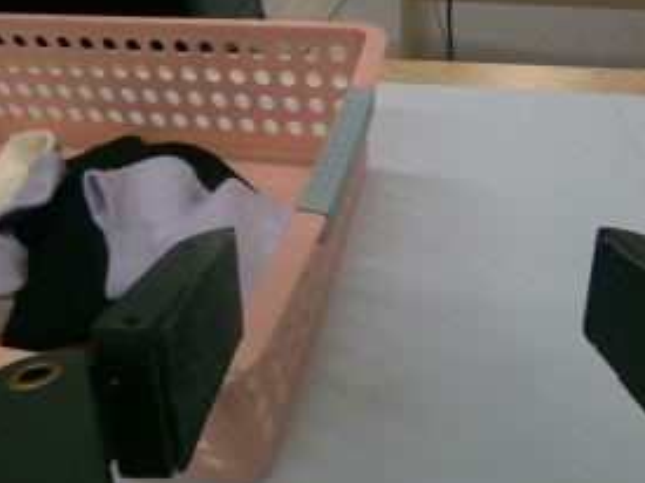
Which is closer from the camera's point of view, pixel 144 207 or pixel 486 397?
pixel 486 397

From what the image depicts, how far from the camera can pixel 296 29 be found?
0.873 feet

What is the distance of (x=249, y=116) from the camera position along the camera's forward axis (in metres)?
0.307

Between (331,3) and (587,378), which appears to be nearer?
(587,378)

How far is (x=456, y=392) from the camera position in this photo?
0.198 metres

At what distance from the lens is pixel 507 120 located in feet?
1.076

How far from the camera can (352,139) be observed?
0.186 m

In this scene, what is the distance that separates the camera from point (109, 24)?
29.4cm

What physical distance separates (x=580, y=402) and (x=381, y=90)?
26.2 centimetres

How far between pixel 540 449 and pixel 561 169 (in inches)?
6.70

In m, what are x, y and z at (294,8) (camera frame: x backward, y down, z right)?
(-2.274, -1.040, -0.121)

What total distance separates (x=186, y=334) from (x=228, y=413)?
72 mm

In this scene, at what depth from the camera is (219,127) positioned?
1.047 ft

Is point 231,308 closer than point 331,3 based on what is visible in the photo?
Yes

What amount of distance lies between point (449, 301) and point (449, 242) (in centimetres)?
3.8

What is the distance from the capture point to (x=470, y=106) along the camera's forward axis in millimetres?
346

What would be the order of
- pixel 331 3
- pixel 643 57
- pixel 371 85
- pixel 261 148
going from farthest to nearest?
pixel 331 3, pixel 643 57, pixel 261 148, pixel 371 85

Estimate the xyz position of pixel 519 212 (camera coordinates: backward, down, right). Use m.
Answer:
(-0.266, -0.016, 0.106)

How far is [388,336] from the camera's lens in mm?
222

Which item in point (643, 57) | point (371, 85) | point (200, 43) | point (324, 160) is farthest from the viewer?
point (643, 57)

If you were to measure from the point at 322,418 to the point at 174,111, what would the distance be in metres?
0.211

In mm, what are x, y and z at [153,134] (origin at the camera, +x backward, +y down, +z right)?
(-337, -68, -107)

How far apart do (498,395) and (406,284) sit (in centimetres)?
6.7
